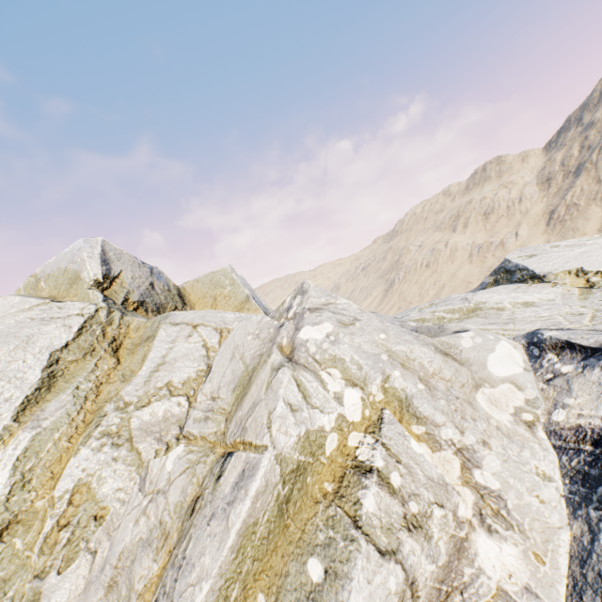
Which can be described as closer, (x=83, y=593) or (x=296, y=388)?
(x=296, y=388)

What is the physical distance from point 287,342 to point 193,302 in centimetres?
1121

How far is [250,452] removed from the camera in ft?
15.4

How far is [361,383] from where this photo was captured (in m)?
5.23

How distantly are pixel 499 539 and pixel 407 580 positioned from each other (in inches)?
48.0

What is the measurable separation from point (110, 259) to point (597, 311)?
57.6 feet

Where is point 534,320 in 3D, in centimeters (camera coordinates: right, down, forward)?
(836, 69, 1077)

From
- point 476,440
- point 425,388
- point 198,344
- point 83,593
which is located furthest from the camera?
point 198,344

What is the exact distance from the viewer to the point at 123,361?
1009 centimetres

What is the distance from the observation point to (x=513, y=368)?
486 cm

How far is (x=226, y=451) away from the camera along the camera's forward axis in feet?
18.3

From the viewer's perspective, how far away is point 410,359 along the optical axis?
5.45 metres

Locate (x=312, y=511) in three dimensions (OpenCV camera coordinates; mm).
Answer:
(170, 3045, 4359)

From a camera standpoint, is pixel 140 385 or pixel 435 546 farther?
pixel 140 385

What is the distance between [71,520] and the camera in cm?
660

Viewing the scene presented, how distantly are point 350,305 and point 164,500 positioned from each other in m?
5.44

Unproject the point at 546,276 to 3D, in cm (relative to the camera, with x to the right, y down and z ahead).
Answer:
(1061, -108, 1304)

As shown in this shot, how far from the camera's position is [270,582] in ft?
13.0

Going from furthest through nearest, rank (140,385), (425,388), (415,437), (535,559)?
(140,385) → (425,388) → (415,437) → (535,559)

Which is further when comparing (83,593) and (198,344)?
(198,344)

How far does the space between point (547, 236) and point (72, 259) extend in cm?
6510

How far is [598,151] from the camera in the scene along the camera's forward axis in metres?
52.6

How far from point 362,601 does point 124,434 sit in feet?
23.2
